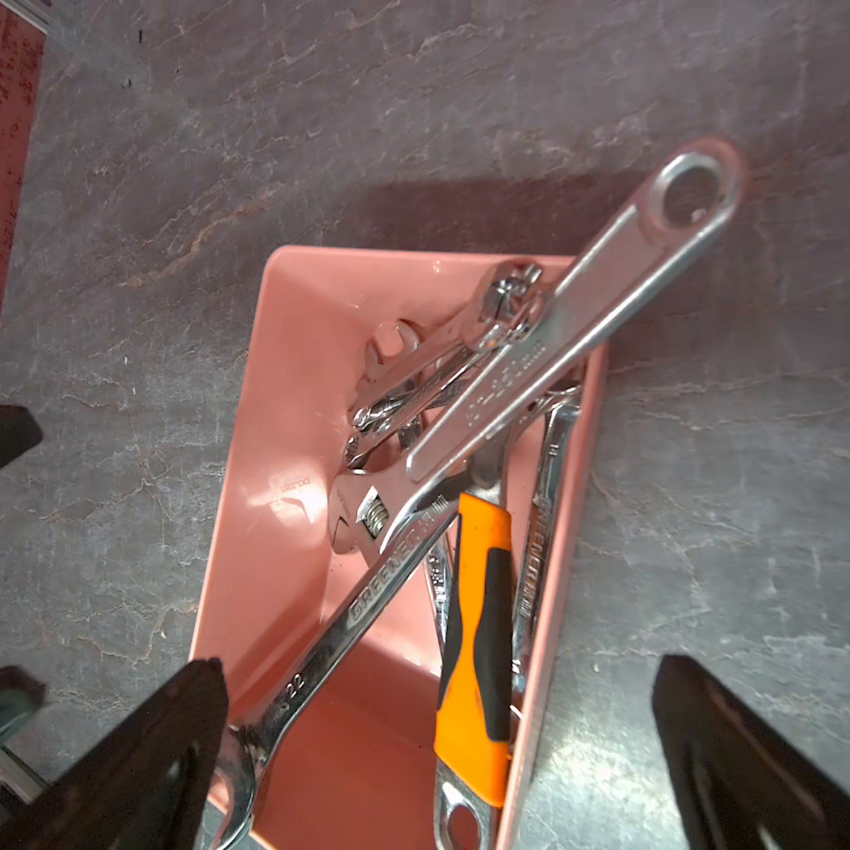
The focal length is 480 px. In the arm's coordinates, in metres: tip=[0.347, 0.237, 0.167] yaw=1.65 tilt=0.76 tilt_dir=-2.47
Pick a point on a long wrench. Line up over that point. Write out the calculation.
Long wrench: pixel (372, 596)
Going straight down, the gripper lands at: (534, 613)
Gap right in the picture ≈ -0.087 m
Gap up in the picture ≈ -0.008 m, ignoring height (the point only appears above the landing spot because of the viewpoint)
Picture right, in the arm's axes = (cos(yaw), sin(yaw)) = (cos(1.65), sin(1.65)) = (-0.079, 0.997)
Picture up, in the arm's axes = (-sin(yaw), cos(yaw)) = (-0.997, -0.079)
Move = gap right · picture right + gap up · picture up = -0.087 · (-0.079, 0.997) + (-0.008) · (-0.997, -0.079) = (0.015, -0.086) m
Target = tip + move = (0.347, 0.237) + (0.015, -0.086) = (0.362, 0.151) m
Length of the move = √(0.015² + (-0.086)²) = 0.087 m
Lined up already (within 0.02 m)? 0.087 ≥ 0.02, so no
